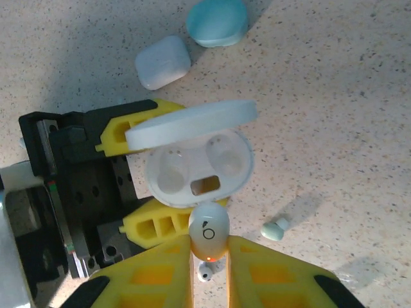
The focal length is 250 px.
Of point (80, 93) and the open charging case near (196, 168), the lower depth value goes to the open charging case near (196, 168).
Seen from the camera, point (321, 70) lies at a depth of 9.1 inches.
The z-distance from the camera to point (103, 125) is 5.1 inches.
Out of point (128, 260) and point (388, 114), the one further from the camera is point (388, 114).
The image puts point (154, 107) at a depth of 5.4 inches.
The camera depth at point (194, 186) is 5.2 inches.
